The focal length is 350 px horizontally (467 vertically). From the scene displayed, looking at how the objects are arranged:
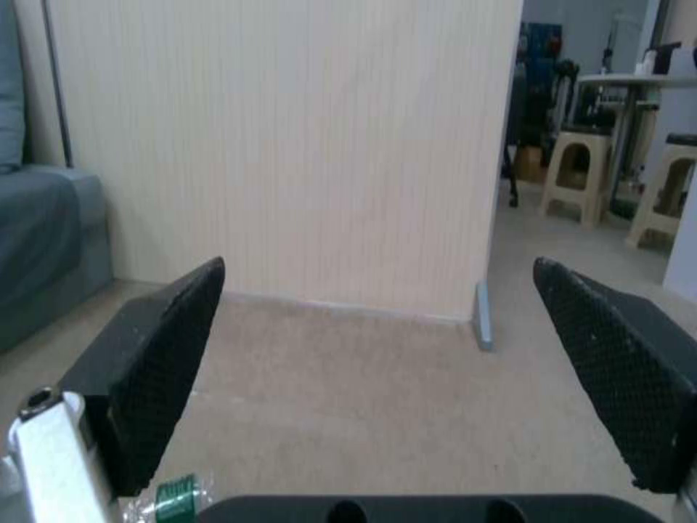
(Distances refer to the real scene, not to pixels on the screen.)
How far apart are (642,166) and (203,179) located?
14.824 feet

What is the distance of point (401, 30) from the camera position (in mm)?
949

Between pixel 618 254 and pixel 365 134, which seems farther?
pixel 618 254

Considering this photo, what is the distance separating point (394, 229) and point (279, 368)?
47.7cm

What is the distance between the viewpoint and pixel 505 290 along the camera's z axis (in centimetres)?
146.2

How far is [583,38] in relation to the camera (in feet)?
18.812

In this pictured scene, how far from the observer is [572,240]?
2.125 metres

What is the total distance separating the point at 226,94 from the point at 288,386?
2.224 ft

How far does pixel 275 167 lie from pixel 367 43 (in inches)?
15.33

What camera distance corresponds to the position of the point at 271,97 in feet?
3.428

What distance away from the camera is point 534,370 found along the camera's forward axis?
101.7 cm

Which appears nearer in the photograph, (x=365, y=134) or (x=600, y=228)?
(x=365, y=134)

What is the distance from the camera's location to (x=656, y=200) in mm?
2030

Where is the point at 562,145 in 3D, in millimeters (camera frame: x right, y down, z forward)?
(1500, -617, 2462)

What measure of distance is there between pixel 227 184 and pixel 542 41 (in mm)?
6810

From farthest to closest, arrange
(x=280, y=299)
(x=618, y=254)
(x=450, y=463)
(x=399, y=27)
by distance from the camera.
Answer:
(x=618, y=254) > (x=280, y=299) > (x=399, y=27) > (x=450, y=463)

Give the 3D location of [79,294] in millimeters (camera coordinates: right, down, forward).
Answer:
(-878, 79, 1126)

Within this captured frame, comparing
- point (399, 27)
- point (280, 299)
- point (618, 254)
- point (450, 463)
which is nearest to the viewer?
point (450, 463)

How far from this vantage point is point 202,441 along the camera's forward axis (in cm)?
71.0

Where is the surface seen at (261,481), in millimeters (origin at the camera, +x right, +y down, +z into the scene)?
(-164, 304, 644)

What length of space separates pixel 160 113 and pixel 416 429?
102.4cm

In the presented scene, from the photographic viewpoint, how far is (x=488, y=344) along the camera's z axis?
108.2 centimetres
